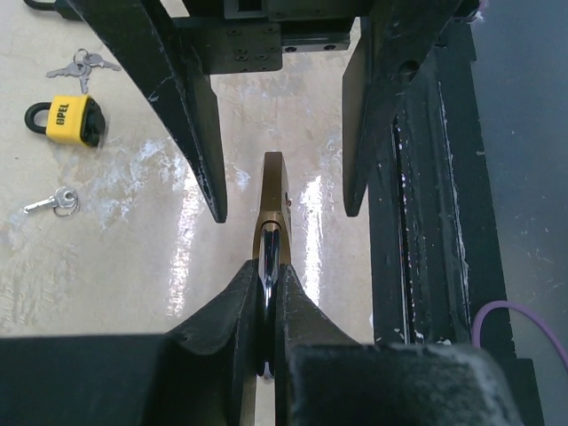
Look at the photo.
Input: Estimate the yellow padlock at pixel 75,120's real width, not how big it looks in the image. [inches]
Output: 1.8 inches
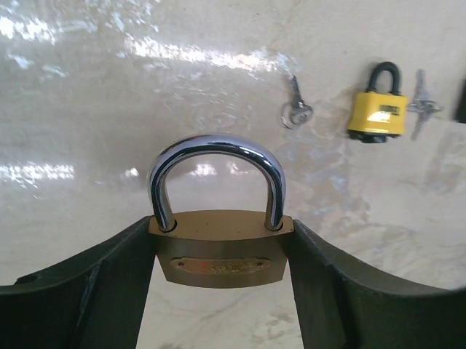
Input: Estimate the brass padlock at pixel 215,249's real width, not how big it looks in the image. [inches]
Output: 2.1 inches
